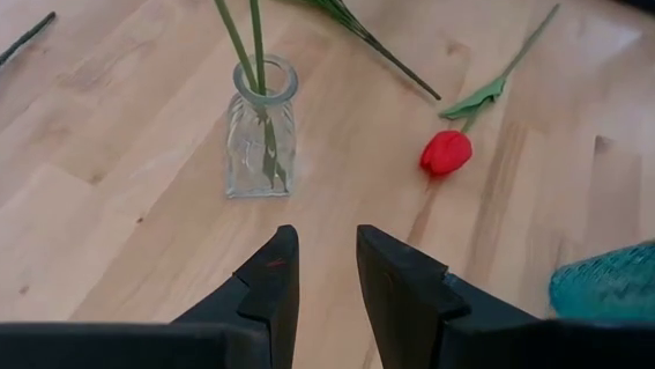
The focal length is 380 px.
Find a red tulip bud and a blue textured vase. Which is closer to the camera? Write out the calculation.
Red tulip bud: at (447, 152), depth ~ 31.4 cm
Blue textured vase: at (604, 286), depth ~ 25.9 cm
Depths: 25.9 < 31.4
Answer: blue textured vase
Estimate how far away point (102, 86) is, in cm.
33.3
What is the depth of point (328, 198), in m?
0.313
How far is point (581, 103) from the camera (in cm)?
40.2
